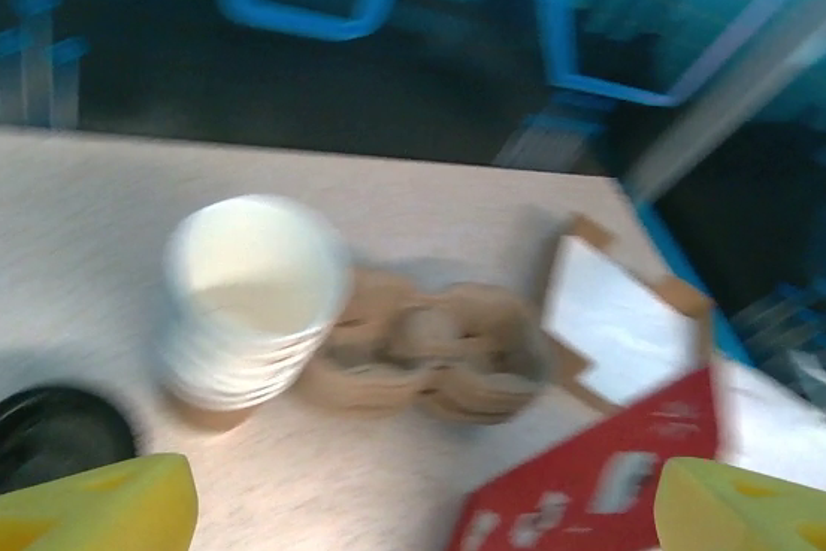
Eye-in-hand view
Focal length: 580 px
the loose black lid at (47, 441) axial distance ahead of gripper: 17.8 centimetres.
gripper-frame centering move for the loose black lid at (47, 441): 21.6 centimetres to the left / 16.3 centimetres down.
